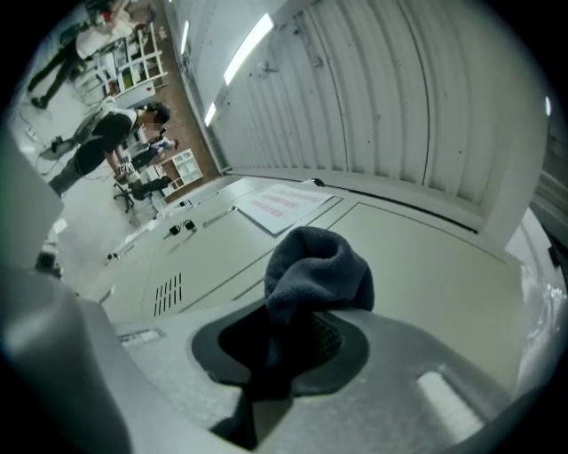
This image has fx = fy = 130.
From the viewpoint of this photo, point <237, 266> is 7.1 in away.
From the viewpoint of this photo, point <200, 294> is 6.0 in away.
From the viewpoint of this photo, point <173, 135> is 126.7 in away.
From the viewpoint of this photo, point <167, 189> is 141.1 in away.
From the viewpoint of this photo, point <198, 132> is 144.0 in away.
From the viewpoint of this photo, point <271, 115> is 65.3 in away.
